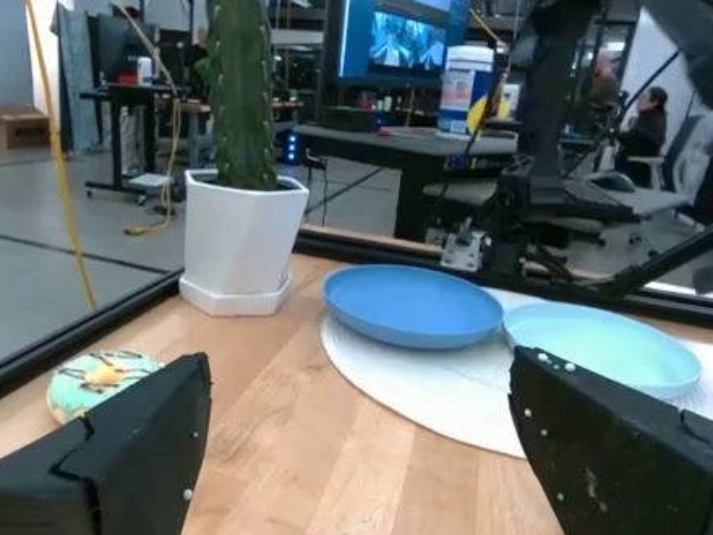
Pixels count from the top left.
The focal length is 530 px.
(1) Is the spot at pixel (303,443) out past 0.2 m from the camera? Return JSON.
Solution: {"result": true}
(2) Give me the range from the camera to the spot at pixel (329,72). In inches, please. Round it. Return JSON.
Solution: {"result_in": 49}
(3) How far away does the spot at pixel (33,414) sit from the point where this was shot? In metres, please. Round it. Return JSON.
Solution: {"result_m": 0.36}
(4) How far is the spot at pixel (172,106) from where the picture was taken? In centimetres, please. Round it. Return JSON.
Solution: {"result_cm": 428}
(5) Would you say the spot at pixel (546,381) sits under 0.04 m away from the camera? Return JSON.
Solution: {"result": false}
